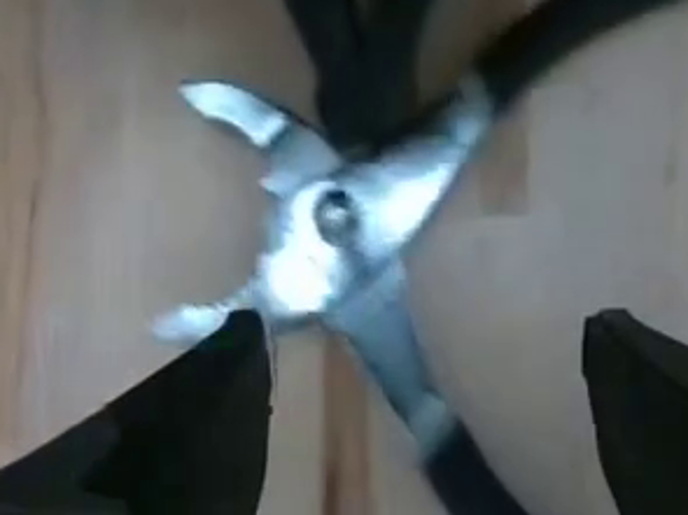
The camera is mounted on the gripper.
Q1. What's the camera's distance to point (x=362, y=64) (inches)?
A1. 5.5 inches

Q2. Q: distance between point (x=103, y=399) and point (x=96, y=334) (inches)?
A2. 0.5 inches

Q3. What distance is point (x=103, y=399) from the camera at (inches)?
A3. 6.0 inches

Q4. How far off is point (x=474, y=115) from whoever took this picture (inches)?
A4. 5.9 inches

